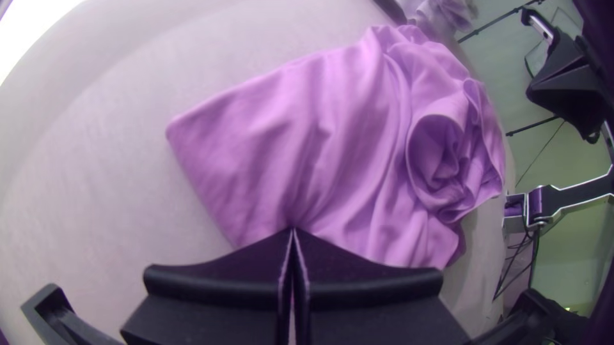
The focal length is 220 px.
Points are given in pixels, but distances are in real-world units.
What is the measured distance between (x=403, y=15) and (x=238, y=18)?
0.222m

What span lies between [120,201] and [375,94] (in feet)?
0.496

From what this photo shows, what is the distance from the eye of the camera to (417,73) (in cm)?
11.8

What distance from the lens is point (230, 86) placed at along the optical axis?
12.4 centimetres

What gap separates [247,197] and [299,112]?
0.157 feet

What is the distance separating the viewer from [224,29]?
0.127 meters

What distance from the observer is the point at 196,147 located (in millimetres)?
101

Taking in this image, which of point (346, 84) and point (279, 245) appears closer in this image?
point (279, 245)

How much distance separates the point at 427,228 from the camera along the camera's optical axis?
0.380 ft

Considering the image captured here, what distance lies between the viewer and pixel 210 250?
0.107 m

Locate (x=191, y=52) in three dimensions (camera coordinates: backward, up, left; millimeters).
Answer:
(-116, 81, 65)

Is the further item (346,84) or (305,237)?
(346,84)

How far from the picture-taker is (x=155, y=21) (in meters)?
0.108

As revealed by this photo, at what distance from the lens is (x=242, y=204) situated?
0.101 m

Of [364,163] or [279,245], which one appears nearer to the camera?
[279,245]

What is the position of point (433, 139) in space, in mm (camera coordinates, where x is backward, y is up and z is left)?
(-117, 23, -90)

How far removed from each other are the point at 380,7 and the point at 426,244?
29.2 centimetres

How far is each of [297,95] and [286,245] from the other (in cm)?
7.3

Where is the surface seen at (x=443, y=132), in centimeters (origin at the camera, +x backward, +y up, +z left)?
(-11.5, 2.8, -9.7)

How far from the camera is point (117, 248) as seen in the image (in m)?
0.086

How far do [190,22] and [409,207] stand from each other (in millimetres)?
193
